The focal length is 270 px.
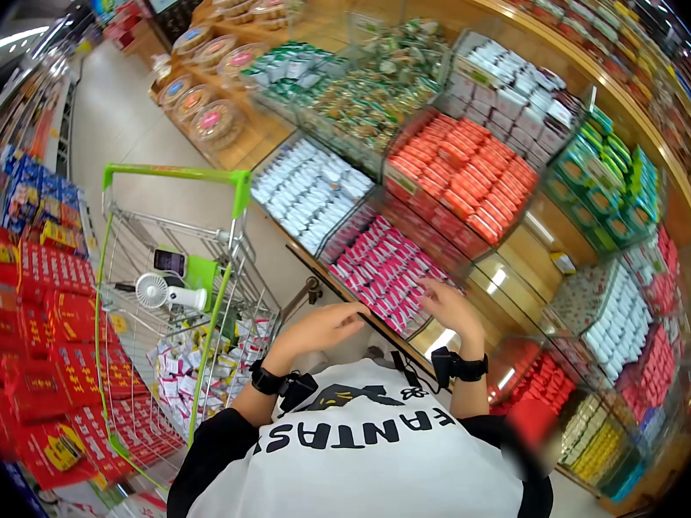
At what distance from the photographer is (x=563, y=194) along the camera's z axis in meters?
0.452

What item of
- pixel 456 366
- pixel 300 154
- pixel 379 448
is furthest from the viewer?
pixel 300 154

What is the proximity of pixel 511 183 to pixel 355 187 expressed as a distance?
36.3 cm

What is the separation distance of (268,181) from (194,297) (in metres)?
0.378

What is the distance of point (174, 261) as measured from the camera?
668mm

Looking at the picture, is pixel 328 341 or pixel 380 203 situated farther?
pixel 380 203

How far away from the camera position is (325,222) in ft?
2.181

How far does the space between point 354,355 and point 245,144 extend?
1.106 meters

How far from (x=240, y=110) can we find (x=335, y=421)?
111.5 centimetres

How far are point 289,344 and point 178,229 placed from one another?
1.451 ft

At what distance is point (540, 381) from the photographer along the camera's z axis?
20.92 inches

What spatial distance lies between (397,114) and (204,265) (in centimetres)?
62.9

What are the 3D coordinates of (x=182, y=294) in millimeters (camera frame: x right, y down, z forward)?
(-422, 98, 592)

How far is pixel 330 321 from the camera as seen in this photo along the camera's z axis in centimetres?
36.9

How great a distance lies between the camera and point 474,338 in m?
0.359

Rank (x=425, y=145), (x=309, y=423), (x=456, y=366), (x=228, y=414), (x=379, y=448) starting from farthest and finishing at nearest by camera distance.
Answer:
(x=425, y=145)
(x=456, y=366)
(x=228, y=414)
(x=309, y=423)
(x=379, y=448)

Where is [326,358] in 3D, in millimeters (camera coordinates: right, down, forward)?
(-98, 515, 1301)

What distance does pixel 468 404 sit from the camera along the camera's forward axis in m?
0.357

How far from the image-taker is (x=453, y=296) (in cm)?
39.3

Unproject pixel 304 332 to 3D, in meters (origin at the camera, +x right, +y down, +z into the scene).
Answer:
(-0.057, 0.103, 0.360)

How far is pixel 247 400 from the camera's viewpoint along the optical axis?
325 millimetres

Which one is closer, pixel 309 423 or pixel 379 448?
pixel 379 448

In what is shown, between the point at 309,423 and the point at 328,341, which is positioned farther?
the point at 328,341
